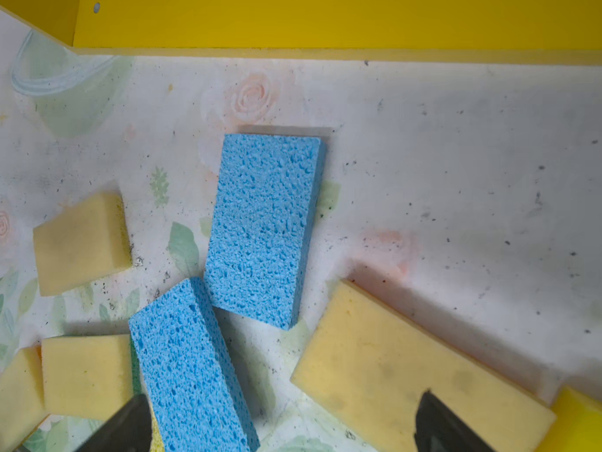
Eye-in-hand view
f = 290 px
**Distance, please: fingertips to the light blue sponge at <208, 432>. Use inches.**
5.6

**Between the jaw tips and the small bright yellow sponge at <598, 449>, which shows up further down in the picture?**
the small bright yellow sponge at <598, 449>

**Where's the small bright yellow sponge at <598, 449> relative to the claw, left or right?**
right

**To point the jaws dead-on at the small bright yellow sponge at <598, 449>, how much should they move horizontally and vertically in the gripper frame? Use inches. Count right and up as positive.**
(5.4, -1.7)

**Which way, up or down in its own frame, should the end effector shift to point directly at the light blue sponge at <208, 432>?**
down

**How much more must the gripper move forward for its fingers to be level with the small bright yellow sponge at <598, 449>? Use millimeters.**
11

